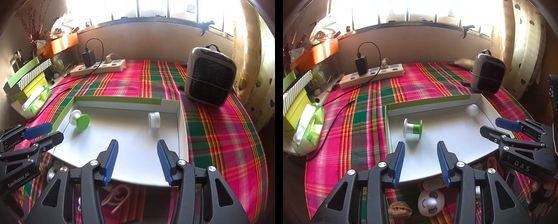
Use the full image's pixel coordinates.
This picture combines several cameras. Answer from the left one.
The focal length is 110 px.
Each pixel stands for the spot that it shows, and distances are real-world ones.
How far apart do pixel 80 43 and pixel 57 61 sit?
0.178 m

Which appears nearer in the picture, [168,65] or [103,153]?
[103,153]

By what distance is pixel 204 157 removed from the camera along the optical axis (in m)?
0.143

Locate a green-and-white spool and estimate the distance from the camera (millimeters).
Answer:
(79, 119), 177 millimeters

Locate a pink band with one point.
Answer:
(128, 190)

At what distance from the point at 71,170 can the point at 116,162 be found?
9.0 centimetres

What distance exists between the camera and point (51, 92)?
1.020ft

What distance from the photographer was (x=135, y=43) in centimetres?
43.1

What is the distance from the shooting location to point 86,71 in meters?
0.378

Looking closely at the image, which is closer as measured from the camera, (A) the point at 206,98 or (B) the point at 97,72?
(A) the point at 206,98

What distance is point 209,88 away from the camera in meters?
0.185

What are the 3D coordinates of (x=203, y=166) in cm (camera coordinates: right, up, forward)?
(10.9, -8.3, 13.3)

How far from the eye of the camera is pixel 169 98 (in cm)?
24.7

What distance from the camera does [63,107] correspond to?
25.3cm

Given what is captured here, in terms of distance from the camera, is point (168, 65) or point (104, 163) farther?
point (168, 65)

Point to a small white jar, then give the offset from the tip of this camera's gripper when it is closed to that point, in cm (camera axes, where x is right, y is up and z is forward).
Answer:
[154,119], offset (2.8, 3.0, 4.6)

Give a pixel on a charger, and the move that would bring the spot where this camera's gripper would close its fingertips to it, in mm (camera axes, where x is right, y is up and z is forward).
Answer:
(89, 58), offset (-195, 268, 229)

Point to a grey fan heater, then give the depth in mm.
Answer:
(210, 77), 170 mm

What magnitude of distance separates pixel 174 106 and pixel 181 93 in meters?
0.088

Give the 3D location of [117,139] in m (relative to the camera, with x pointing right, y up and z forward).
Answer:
(-0.034, -0.041, 0.180)

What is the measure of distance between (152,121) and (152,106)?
0.041 m

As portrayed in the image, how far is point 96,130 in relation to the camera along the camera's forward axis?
0.195 metres
